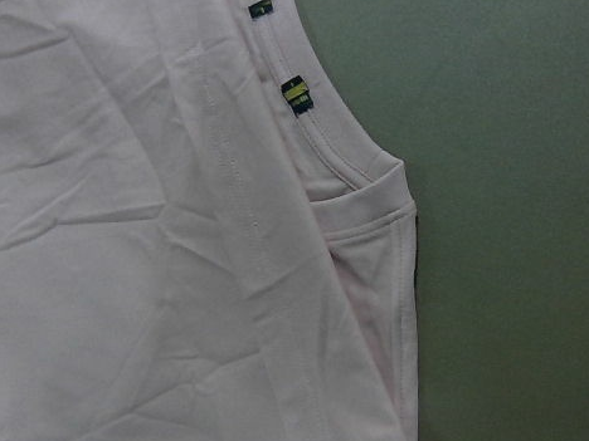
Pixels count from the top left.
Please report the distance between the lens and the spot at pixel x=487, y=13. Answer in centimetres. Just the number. 26.0
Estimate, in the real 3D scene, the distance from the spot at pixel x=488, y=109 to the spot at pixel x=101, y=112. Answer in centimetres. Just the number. 20.7
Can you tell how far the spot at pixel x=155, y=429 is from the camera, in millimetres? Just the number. 308
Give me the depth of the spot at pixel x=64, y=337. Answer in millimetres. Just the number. 330
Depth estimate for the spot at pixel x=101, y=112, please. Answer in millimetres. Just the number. 329
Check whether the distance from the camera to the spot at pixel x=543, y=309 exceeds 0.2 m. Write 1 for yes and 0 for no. 1
